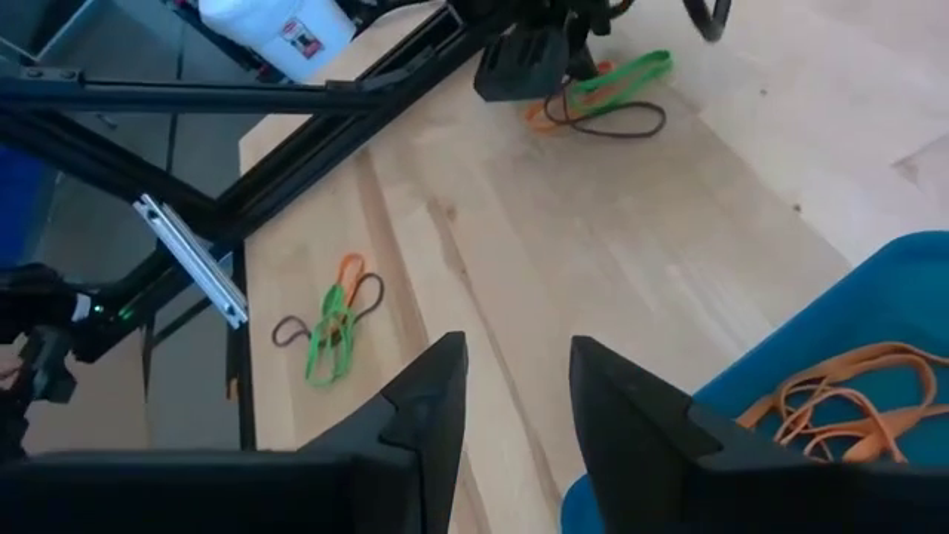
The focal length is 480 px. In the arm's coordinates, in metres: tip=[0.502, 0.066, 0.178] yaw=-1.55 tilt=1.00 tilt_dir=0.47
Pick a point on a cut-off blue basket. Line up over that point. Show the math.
Cut-off blue basket: pixel (884, 304)
Spot straight below the gripper: (695, 448)
Error right in the picture ~ 0.090 m
Error up in the picture ~ 0.047 m
Picture right, in the arm's axes = (cos(yaw), sin(yaw)) = (cos(-1.55), sin(-1.55)) = (0.021, -1.000)
Picture up, in the arm's axes = (-sin(yaw), cos(yaw)) = (1.000, 0.021)
Move = error right * picture right + error up * picture up = 0.090 * (0.021, -1.000) + 0.047 * (1.000, 0.021) = (0.049, -0.089) m
New position = tip + move = (0.502, 0.066) + (0.049, -0.089) = (0.551, -0.023) m
Distance to move = sqrt(0.049**2 + (-0.089)**2) = 0.102 m
Lined up to begin with (within 0.02 m)? 0.102 >= 0.02, so no
